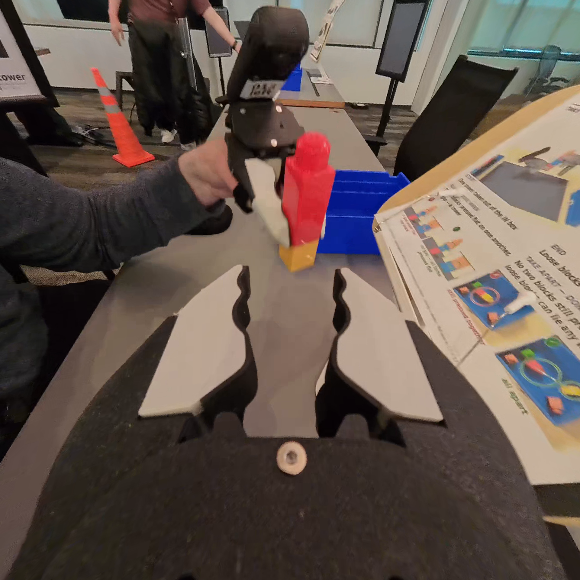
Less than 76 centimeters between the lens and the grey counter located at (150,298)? yes
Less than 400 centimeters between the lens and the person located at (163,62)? yes
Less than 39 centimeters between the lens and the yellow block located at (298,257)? yes
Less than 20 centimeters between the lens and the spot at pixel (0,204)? no
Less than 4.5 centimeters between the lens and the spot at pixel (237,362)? no
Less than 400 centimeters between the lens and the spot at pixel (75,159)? yes
